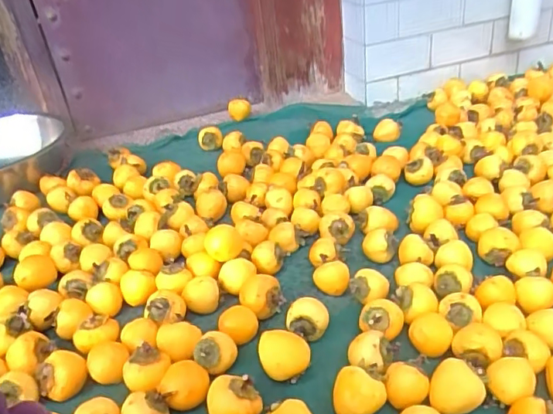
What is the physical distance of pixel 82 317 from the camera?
32.07 inches

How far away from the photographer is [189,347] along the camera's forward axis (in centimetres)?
75.5

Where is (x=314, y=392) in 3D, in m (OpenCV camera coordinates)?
(0.052, 0.255, 0.706)

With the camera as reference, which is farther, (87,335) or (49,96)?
(49,96)

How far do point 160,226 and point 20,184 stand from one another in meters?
0.45

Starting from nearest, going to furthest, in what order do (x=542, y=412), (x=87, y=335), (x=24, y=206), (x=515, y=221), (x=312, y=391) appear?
1. (x=542, y=412)
2. (x=312, y=391)
3. (x=87, y=335)
4. (x=515, y=221)
5. (x=24, y=206)

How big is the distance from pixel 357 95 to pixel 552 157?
598mm

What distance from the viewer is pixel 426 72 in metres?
1.52

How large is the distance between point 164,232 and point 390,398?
52.5 centimetres

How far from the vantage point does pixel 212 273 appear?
91.3 cm

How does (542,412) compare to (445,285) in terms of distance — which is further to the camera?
(445,285)

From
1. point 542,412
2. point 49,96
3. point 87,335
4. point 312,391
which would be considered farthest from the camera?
point 49,96

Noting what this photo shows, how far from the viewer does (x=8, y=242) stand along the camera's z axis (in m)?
1.04

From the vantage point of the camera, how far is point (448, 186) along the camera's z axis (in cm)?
104.5

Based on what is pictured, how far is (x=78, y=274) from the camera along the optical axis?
0.91 metres

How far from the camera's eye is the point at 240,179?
1.16 m

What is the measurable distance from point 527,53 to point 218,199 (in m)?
1.07

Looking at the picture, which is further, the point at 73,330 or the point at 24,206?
the point at 24,206

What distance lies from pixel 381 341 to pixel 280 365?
14.5 centimetres

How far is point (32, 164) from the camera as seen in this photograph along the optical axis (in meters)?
1.26

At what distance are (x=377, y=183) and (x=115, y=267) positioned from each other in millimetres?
545

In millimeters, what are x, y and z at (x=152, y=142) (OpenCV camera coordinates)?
(-346, -180, 1474)

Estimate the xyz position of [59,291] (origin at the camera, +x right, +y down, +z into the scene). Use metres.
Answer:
(-0.366, 0.144, 0.879)
